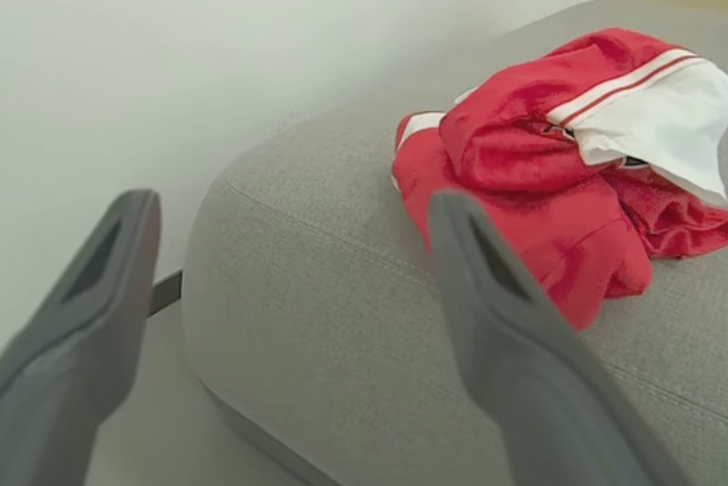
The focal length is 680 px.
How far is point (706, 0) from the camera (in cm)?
163.5
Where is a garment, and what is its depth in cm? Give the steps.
Pixel: (580, 141)
Endpoints: (528, 62), (640, 293)
Size in pixels = √((640 − 528)² + (293 − 62)²) = 257 px
Physical size ≈ 17.2 cm
Depth = focal length × physical size / size in pixels = 680 × 17.2 / 257 = 45.5 cm
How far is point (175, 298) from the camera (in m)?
1.038
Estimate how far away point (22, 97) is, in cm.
74.4
